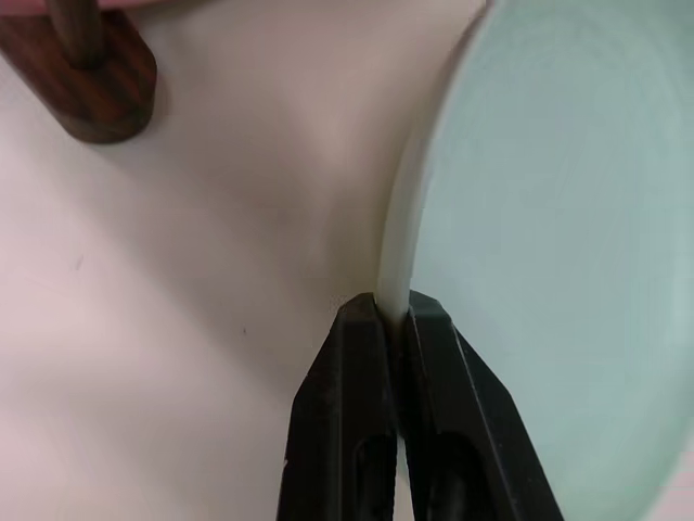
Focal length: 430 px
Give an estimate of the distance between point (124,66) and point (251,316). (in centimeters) 7.5
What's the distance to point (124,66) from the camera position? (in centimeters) 11.1
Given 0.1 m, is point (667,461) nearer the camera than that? no
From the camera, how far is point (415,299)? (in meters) 0.081
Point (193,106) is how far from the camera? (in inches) 4.8
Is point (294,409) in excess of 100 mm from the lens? no
